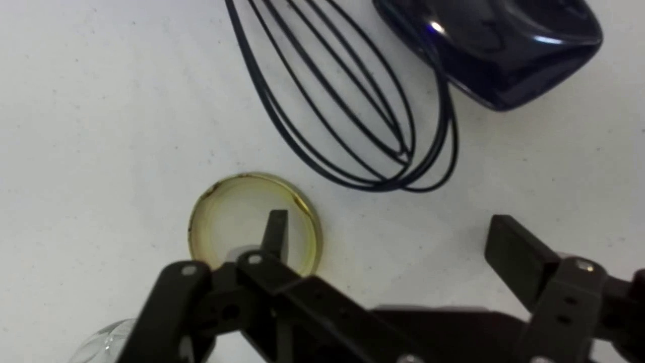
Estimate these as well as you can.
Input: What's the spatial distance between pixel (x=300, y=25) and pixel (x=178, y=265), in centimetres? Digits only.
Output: 11.5
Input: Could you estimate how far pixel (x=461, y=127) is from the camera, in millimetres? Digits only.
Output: 158
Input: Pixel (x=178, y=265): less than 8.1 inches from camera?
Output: yes
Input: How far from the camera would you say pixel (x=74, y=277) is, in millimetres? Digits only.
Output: 211
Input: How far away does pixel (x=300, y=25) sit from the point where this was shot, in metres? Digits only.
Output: 0.165
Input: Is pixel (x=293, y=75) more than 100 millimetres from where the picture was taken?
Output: yes
